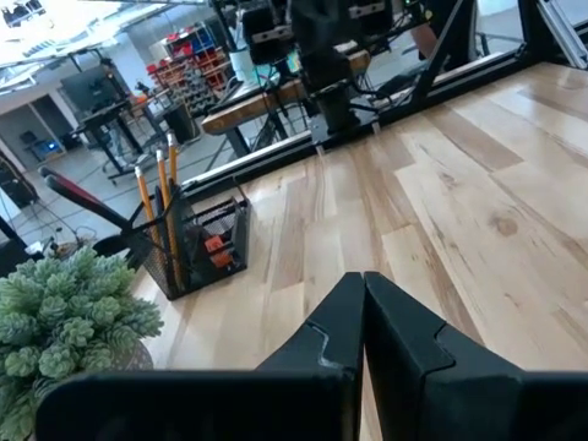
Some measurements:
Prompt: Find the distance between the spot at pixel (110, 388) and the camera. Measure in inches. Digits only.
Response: 1.4

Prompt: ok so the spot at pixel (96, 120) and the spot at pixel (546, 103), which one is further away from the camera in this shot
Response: spot at pixel (96, 120)

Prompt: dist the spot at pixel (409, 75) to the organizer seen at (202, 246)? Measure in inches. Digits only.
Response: 18.6

